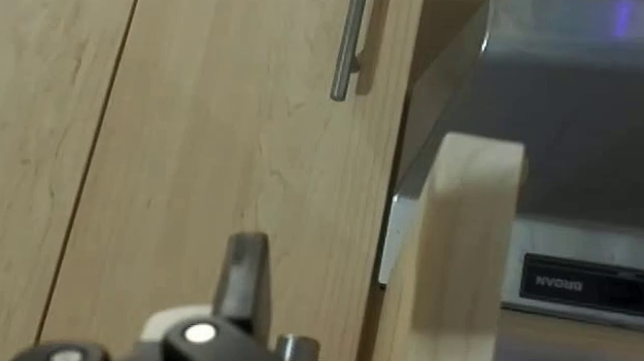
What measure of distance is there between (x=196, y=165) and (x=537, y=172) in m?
0.256

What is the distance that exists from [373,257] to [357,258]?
0.012 m

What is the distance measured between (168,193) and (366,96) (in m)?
0.169

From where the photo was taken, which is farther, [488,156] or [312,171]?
[312,171]

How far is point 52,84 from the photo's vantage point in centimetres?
63.4

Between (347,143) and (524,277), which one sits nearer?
(524,277)

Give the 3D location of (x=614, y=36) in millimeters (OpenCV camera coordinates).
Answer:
(151, -74, 387)

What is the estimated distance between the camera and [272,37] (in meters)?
0.598

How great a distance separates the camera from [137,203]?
58.5cm

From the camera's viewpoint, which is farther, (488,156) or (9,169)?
(9,169)

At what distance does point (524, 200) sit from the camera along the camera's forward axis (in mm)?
503

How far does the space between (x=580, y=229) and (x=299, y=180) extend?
0.201 m

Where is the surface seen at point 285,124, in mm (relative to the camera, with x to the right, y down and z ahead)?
(-27, -42, 575)

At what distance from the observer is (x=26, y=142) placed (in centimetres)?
62.5

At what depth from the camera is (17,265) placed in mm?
594

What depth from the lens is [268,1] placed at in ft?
1.995

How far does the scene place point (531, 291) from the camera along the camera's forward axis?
1.623 ft

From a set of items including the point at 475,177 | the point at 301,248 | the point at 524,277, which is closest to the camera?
the point at 475,177

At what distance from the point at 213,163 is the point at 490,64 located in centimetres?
24.8

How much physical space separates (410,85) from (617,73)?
0.642ft

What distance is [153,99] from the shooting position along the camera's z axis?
60.8cm

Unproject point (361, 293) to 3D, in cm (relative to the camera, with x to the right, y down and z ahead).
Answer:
(2.8, 7.9, 52.7)

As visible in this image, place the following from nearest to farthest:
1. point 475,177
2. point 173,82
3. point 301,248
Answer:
point 475,177, point 301,248, point 173,82
